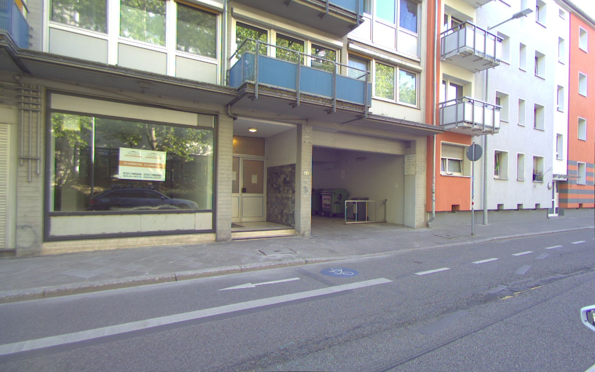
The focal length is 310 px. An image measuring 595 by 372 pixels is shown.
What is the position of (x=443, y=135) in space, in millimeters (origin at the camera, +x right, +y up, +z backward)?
(5986, 2105, -12724)

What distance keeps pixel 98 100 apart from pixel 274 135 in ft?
18.1

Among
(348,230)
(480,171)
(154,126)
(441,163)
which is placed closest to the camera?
(154,126)

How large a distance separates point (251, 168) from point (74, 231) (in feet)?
19.1

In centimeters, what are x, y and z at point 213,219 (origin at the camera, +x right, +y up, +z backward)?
(-230, -80, -819)

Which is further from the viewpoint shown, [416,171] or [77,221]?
[416,171]

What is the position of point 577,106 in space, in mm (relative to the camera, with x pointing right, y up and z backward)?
(17899, 5052, -19649)

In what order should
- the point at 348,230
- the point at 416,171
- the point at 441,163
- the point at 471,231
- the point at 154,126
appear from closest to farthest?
the point at 154,126 → the point at 348,230 → the point at 471,231 → the point at 416,171 → the point at 441,163

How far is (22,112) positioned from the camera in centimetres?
614

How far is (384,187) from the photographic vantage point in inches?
537

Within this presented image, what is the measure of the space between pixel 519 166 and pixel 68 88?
1917 cm

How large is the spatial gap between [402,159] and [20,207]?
1197 centimetres

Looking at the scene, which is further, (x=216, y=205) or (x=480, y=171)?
(x=480, y=171)

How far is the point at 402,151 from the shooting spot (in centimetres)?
1253

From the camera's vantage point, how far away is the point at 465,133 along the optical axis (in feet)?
44.4

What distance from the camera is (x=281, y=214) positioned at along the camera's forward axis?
10324 mm

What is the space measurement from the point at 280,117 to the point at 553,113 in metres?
18.2

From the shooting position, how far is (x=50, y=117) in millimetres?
7040

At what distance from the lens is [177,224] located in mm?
7778

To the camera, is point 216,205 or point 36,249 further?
point 216,205

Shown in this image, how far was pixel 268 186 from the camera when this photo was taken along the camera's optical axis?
11321mm

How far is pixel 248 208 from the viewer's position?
11224mm

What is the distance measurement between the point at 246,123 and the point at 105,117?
12.4 ft
